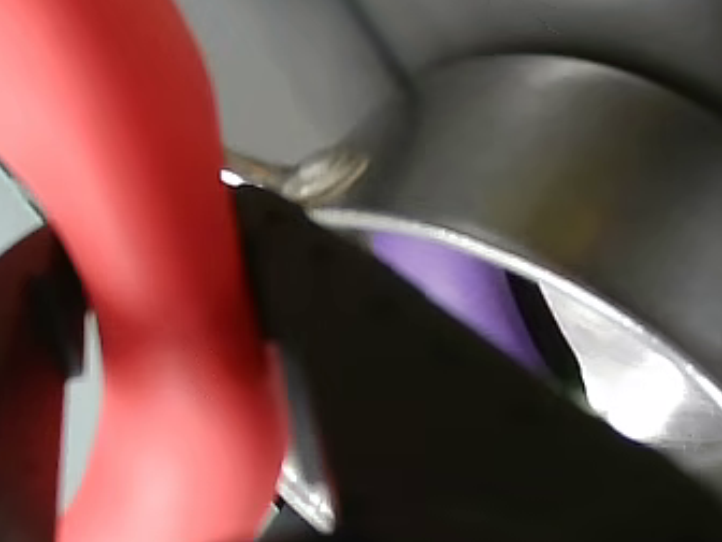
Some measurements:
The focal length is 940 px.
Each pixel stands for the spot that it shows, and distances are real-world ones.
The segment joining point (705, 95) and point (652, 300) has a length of 93 mm.
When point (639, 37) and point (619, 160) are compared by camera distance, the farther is point (639, 37).
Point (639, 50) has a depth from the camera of 251 mm.
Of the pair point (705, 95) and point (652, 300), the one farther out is point (705, 95).
